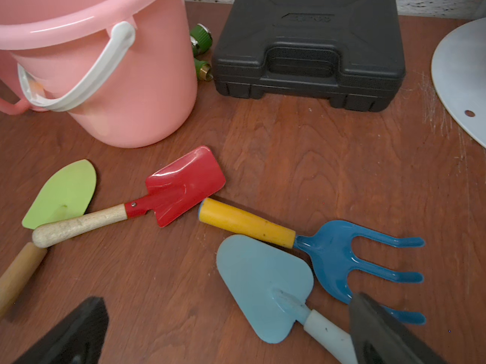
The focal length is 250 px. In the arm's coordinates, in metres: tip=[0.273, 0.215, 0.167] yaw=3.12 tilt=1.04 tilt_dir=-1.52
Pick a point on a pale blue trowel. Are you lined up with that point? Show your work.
Pale blue trowel: pixel (264, 284)
Spot straight below the gripper: (254, 330)
Error right in the picture ≈ 0.012 m
Error up in the picture ≈ 0.035 m
Picture right, in the arm's axes = (cos(yaw), sin(yaw)) = (cos(3.12), sin(3.12)) = (-1.000, 0.022)
Picture up, in the arm's axes = (-sin(yaw), cos(yaw)) = (-0.022, -1.000)
Move = error right × picture right + error up × picture up = 0.012 × (-1.000, 0.022) + 0.035 × (-0.022, -1.000) = (-0.013, -0.035) m
New position = tip + move = (0.273, 0.215) + (-0.013, -0.035) = (0.260, 0.180) m
Distance to move = √((-0.013)² + (-0.035)²) = 0.037 m
Lined up (within 0.02 m)? 0.037 ≥ 0.02, so no
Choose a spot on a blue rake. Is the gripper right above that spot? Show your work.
Blue rake: pixel (332, 253)
Spot straight below the gripper: (254, 330)
Error right in the picture ≈ 0.079 m
Error up in the picture ≈ 0.060 m
Picture right, in the arm's axes = (cos(yaw), sin(yaw)) = (cos(3.12), sin(3.12)) = (-1.000, 0.022)
Picture up, in the arm's axes = (-sin(yaw), cos(yaw)) = (-0.022, -1.000)
Move = error right × picture right + error up × picture up = 0.079 × (-1.000, 0.022) + 0.060 × (-0.022, -1.000) = (-0.080, -0.058) m
New position = tip + move = (0.273, 0.215) + (-0.080, -0.058) = (0.193, 0.157) m
Distance to move = √((-0.080)² + (-0.058)²) = 0.099 m
Lined up (within 0.02 m)? 0.099 ≥ 0.02, so no
